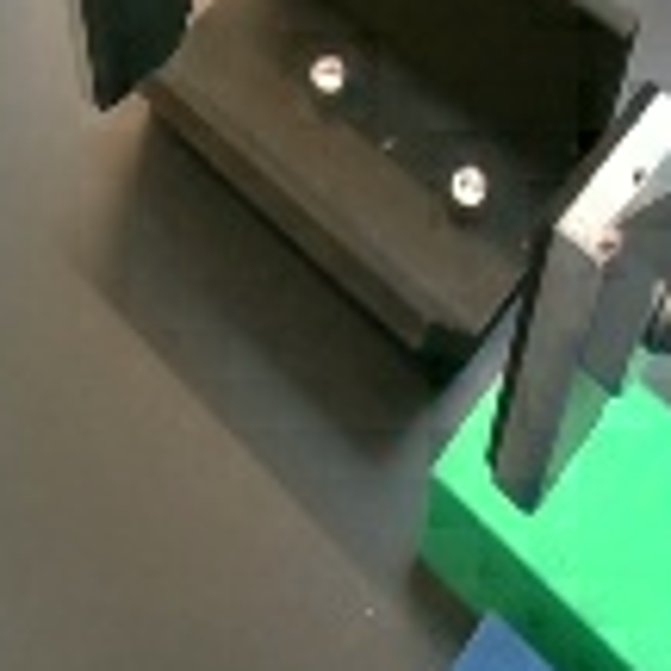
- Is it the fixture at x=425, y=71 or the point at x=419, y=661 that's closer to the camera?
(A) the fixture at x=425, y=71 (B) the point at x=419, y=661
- B
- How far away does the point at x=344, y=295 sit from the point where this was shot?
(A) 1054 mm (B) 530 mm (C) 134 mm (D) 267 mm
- D
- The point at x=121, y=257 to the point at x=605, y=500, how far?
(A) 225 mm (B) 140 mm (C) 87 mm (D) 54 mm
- B
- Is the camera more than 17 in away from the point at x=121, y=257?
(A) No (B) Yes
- A
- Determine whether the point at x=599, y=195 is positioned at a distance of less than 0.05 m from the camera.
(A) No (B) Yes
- A
